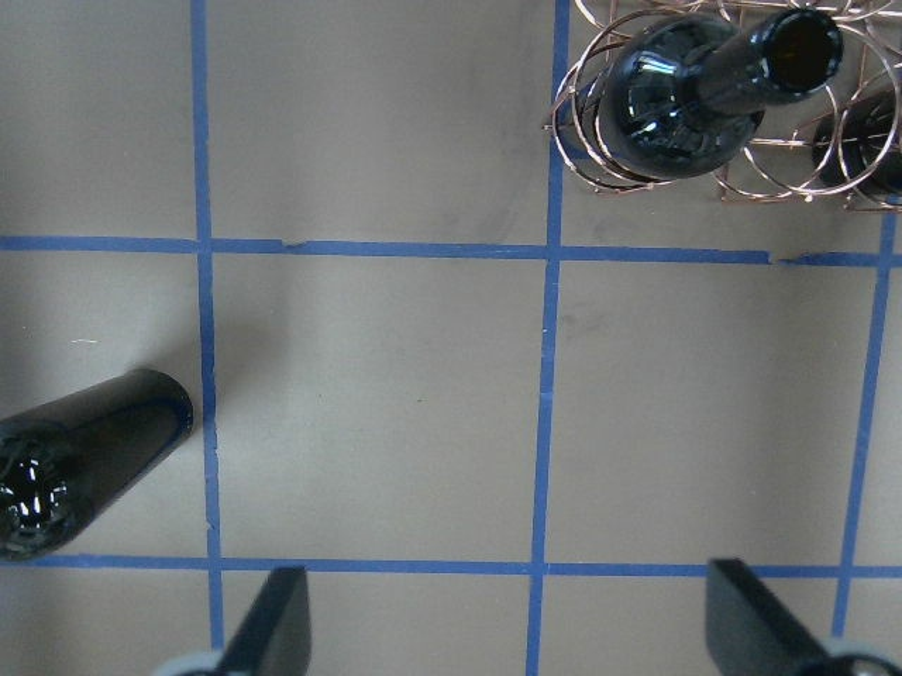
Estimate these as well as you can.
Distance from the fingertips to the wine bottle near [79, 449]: 11 in.
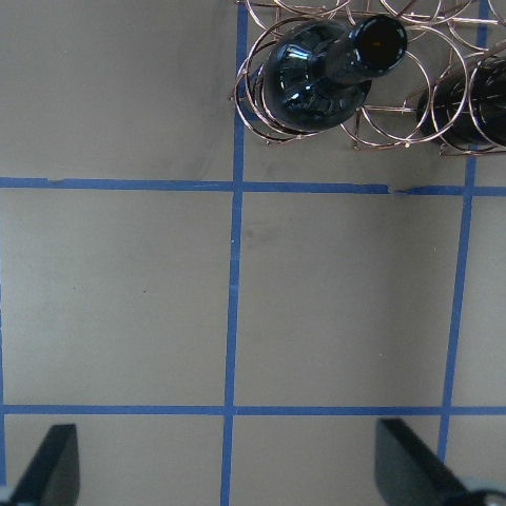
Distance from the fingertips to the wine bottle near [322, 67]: 9 in.
